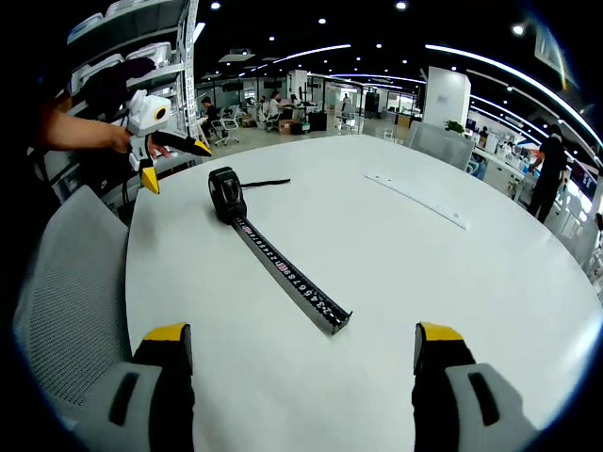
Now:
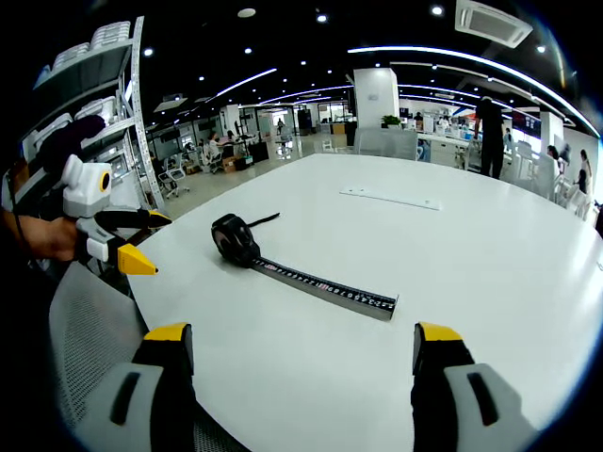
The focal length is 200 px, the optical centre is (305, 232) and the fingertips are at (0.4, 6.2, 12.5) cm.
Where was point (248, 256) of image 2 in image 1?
[232, 212]
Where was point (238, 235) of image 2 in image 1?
[225, 189]
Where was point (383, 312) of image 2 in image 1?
[327, 323]
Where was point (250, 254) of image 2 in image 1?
[234, 211]
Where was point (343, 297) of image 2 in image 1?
[294, 286]
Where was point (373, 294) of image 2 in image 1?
[327, 297]
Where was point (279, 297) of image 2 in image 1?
[239, 261]
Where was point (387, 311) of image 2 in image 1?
[331, 324]
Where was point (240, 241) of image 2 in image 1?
[226, 195]
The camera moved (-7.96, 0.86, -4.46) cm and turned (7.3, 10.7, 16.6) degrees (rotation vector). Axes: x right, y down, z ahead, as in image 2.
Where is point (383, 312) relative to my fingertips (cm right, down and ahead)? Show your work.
In image 1: (327, 323)
Lens distortion: too large to triangulate
Depth ≈ 21.5 cm
Right of the camera ≈ 9.5 cm
Down from the camera ≈ 9.6 cm
Offset = (right, down, depth) - fingertips = (9.5, 9.6, 21.5) - (0.4, 6.2, 12.5) = (9.1, 3.4, 9.0) cm
Is that point where the fingertips would close? no
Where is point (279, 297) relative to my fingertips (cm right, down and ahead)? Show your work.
In image 1: (239, 261)
Lens distortion: small
With the camera's turn undone = (239, 261) rotated by (-7.3, -10.7, -16.6) degrees = (208, 317)
Shift in x = 208 - 279 = -71 px
Pixels from centre = 208 - 305 = -97 px
Depth = (focal length × move right - pixels from centre × move ahead) / shift = (200 × (-7.96) - (-97) × (-4.46)) / (-71) = (-1592 - 432.62) / (-71) = -2024.62 / (-71) = 28.5 cm
Right of the camera ≈ -3.9 cm
Down from the camera ≈ 9.6 cm
Offset = (right, down, depth) - fingertips = (-3.9, 9.6, 28.5) - (0.4, 6.2, 12.5) = (-4.3, 3.4, 16.0) cm
Is that point where the fingertips would close? no
